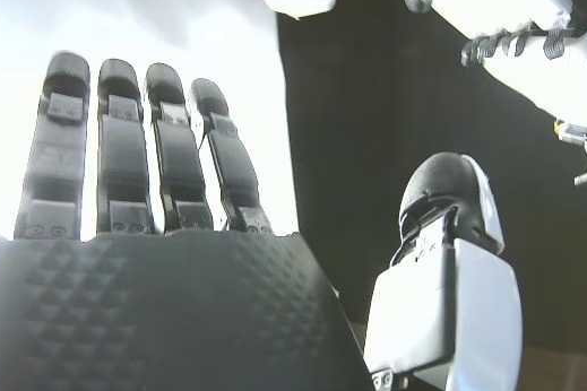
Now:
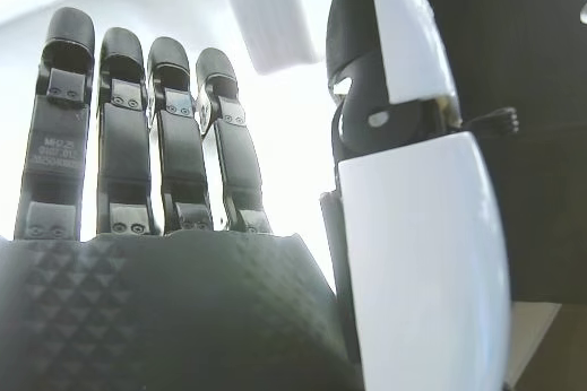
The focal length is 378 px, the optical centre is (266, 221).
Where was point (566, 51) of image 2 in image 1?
[465, 117]
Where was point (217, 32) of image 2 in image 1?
[195, 37]
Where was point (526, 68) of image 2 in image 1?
[435, 126]
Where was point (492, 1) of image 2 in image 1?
[413, 70]
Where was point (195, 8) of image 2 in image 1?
[179, 12]
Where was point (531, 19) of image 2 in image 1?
[441, 88]
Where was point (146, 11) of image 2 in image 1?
[137, 2]
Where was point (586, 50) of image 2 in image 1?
[479, 118]
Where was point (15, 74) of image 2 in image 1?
[3, 20]
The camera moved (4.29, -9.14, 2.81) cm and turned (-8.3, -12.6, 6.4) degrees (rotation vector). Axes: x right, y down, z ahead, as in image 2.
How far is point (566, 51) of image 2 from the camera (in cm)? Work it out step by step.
Match in image 1: (465, 117)
Lens distortion: too large to triangulate
Estimated depth: about 59.5 cm
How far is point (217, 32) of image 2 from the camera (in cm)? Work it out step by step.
Match in image 1: (195, 37)
Lens distortion: small
Without the rotation = (195, 37) rotated by (8.3, 12.6, -6.4) degrees = (252, -26)
Disparity in y = -26 - 32 = -58 px
Pixels from centre = -26 - 221 = -247 px
Depth = (focal length * move down - pixels from centre * move ahead) / disparity = (378 * (-9.14) - (-247) * 2.81) / (-58) = (-3454.92 - (-694.07)) / (-58) = -2760.85 / (-58) = 47.6 cm
